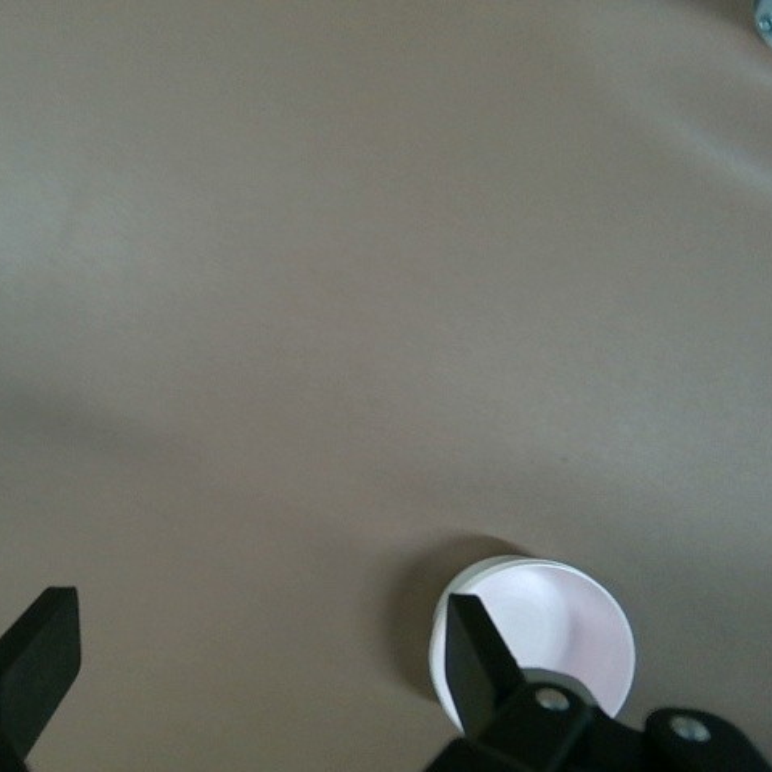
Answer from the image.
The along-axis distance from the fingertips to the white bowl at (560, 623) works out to 21.9 cm.
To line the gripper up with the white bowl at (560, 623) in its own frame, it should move 17.3 cm right and 10.3 cm down.
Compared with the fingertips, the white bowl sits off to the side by 17.3 cm right.
